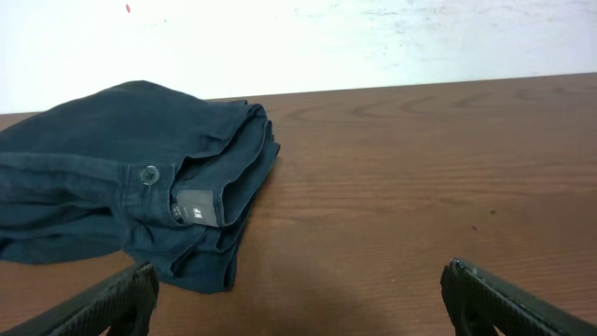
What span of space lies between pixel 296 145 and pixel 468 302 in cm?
37.9

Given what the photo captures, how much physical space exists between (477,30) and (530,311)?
2.192ft

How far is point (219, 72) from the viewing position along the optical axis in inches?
22.10

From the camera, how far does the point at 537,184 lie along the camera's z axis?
372 millimetres

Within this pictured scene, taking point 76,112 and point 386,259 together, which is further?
point 76,112

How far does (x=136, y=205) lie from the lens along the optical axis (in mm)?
243

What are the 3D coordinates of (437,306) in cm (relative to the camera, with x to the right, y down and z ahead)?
(11.4, 11.5, 25.1)

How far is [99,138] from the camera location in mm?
288

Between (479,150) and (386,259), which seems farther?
(479,150)

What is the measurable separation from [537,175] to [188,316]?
43.5cm

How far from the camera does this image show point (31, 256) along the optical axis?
11.42 inches

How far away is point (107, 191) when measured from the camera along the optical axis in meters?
0.246

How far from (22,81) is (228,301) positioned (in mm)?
569

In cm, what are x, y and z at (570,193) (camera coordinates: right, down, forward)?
(32.1, 3.0, 35.7)

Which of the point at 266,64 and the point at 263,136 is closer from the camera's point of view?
the point at 263,136

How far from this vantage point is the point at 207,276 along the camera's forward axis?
0.856 feet

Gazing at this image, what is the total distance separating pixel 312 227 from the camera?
32.2 centimetres
